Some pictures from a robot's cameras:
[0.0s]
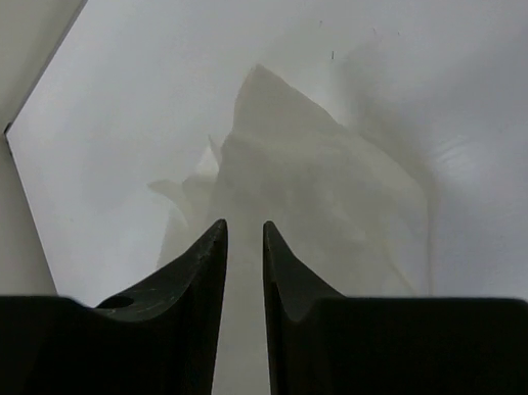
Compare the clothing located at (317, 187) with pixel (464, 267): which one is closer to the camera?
Pixel (464, 267)

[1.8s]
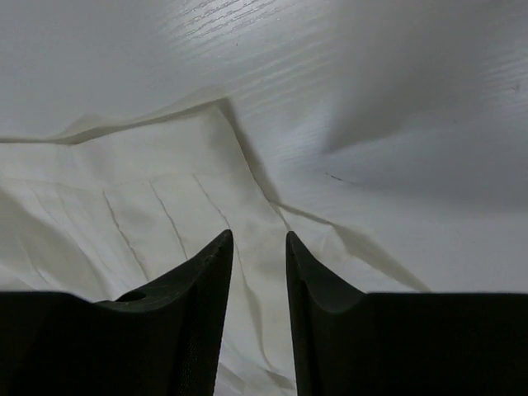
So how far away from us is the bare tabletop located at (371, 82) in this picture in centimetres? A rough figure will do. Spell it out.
Thirteen centimetres

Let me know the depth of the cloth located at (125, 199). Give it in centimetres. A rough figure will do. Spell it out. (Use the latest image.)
Twenty-four centimetres

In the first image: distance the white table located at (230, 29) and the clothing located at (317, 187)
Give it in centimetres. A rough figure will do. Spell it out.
Twenty-two centimetres

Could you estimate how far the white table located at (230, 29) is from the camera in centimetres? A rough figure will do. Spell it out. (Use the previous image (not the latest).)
Forty-seven centimetres

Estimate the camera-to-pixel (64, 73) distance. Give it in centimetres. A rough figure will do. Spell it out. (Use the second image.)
Eighteen centimetres

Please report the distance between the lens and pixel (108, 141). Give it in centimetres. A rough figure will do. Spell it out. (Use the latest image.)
Twenty centimetres

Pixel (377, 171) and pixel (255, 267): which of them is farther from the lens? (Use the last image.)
Pixel (255, 267)

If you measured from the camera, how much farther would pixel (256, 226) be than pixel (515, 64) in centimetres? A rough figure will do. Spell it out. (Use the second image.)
Ten centimetres

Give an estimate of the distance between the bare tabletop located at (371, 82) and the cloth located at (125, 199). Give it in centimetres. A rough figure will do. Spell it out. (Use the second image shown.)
Nineteen centimetres

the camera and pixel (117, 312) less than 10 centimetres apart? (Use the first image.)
Yep

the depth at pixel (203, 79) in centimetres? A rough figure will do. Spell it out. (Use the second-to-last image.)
Fifty-one centimetres

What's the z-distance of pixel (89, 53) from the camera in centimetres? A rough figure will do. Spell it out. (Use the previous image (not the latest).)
Sixty-six centimetres

